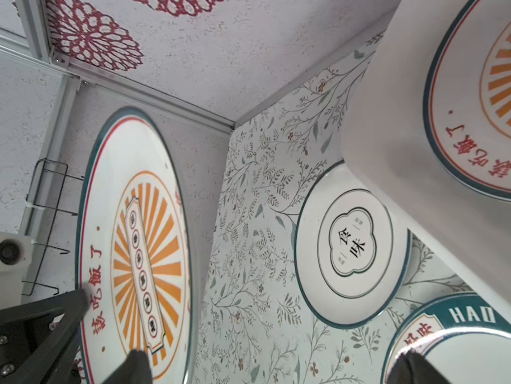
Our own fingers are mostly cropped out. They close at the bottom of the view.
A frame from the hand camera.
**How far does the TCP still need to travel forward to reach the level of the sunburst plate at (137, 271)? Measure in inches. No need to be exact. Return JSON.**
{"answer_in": 4}

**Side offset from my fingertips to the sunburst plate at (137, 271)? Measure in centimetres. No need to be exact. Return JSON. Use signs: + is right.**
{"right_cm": -9}

